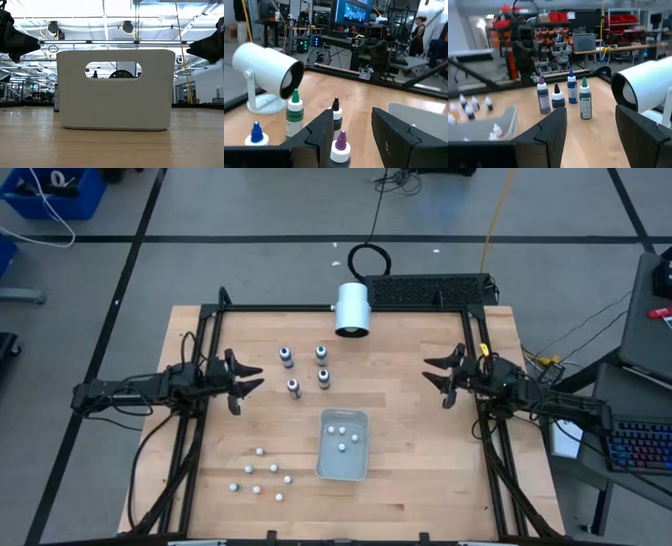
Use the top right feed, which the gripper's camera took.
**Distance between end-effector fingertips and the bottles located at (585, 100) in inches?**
The bottles located at (585, 100) sits 12.1 inches from the gripper's fingertips.

